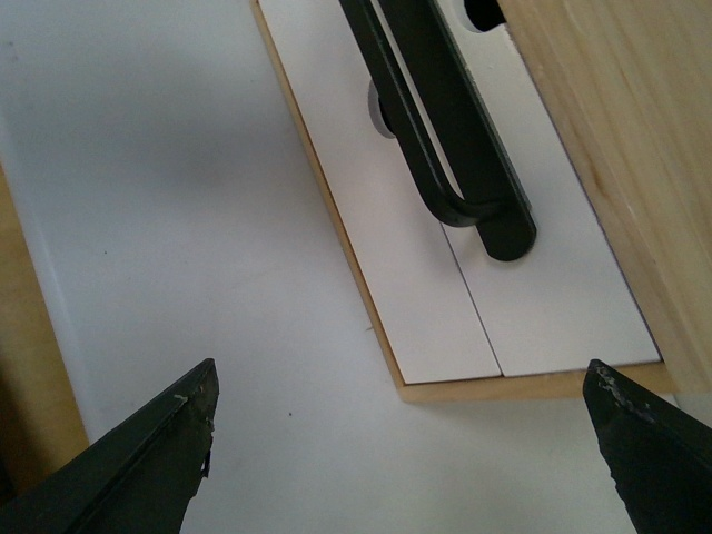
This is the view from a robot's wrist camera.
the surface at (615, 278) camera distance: 15.7 cm
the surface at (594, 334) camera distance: 16.9 cm
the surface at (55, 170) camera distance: 27.2 cm
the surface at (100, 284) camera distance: 26.4 cm
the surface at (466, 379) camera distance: 24.7 cm
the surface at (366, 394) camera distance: 31.1 cm
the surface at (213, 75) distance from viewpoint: 33.3 cm
